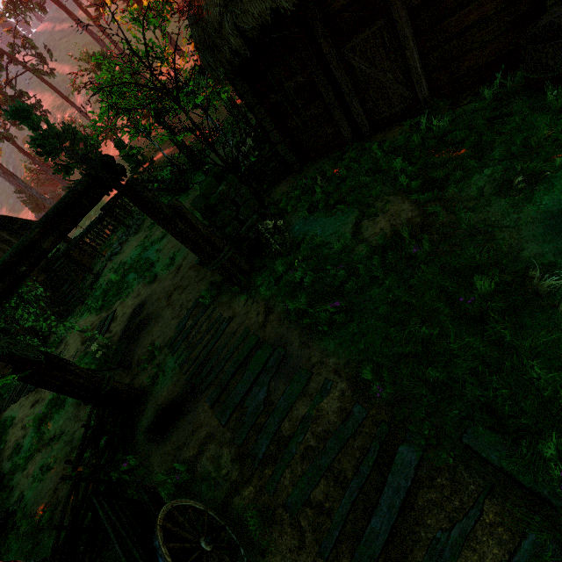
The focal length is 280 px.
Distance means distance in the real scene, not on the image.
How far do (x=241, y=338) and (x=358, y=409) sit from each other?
8.93 feet

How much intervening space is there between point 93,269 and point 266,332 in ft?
62.9

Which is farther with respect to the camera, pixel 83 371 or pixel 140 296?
pixel 140 296

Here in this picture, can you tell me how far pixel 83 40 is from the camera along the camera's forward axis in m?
63.6

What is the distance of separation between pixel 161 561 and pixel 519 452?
3194mm

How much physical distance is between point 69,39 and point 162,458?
102120mm

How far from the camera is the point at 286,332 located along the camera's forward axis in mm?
4879

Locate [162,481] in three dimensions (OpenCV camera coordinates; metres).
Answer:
(-1.91, 3.22, 4.50)

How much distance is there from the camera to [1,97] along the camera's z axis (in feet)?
114

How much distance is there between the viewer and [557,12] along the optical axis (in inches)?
175

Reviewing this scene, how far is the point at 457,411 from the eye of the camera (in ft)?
8.93

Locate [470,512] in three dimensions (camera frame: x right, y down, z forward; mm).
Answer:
(1593, 1948, 2365)

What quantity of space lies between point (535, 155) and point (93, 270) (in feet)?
73.9

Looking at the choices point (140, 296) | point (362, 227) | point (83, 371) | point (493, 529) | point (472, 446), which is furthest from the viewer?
point (140, 296)

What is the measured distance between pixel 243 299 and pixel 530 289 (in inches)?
189

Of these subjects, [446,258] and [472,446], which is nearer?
[472,446]

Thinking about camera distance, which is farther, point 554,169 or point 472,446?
point 554,169

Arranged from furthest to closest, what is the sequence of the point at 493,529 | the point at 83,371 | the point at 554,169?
1. the point at 83,371
2. the point at 554,169
3. the point at 493,529

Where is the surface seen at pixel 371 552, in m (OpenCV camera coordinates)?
(0.83, 2.48, 2.56)

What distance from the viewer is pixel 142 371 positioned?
23.2ft

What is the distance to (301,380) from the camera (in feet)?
13.4

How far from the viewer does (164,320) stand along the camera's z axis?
804cm

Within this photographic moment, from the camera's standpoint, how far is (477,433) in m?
2.61
